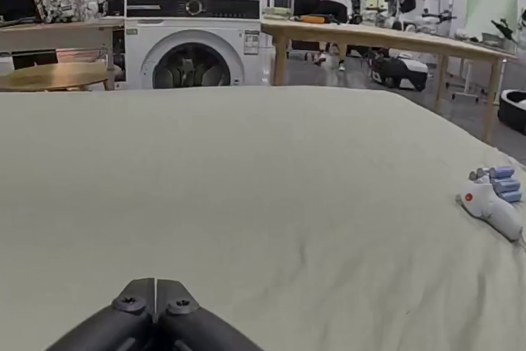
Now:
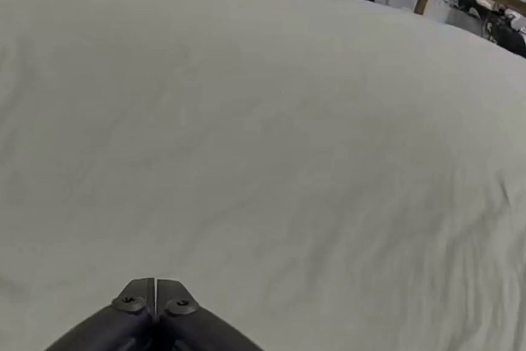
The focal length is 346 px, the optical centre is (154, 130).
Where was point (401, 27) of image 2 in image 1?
[232, 107]
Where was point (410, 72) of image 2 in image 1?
[221, 156]
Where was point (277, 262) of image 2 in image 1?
out of view
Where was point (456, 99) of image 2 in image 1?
[270, 169]
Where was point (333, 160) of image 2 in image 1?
[96, 269]
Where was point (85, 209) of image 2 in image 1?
out of view
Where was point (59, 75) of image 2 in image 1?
out of view
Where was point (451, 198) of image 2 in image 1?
[227, 279]
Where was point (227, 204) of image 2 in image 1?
out of view
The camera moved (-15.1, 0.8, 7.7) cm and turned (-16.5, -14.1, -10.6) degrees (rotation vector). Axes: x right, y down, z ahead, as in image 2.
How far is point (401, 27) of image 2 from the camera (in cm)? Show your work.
In image 1: (232, 107)
Lens distortion: too large to triangulate
Depth: about 63.5 cm
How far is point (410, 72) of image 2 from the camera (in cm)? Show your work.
In image 1: (221, 156)
Lens distortion: too large to triangulate
Depth: about 44.5 cm
